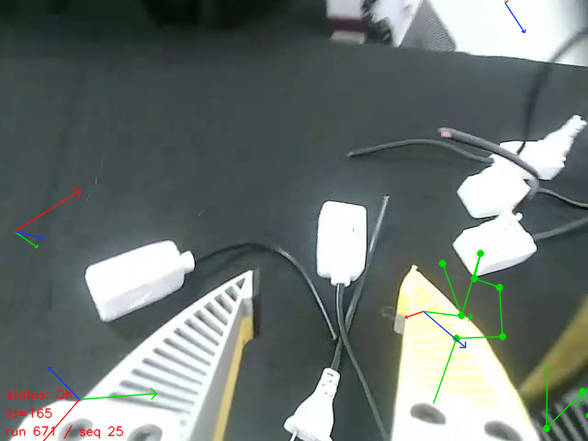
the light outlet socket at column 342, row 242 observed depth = 0.272 m
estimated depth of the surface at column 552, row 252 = 0.315 m
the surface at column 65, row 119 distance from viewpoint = 0.328 m
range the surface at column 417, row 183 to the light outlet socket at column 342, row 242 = 0.106 m
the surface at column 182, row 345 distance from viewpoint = 0.091 m
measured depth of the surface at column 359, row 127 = 0.369 m
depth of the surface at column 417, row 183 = 0.339 m
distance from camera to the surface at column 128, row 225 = 0.280 m
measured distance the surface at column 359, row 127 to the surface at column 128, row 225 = 0.210 m
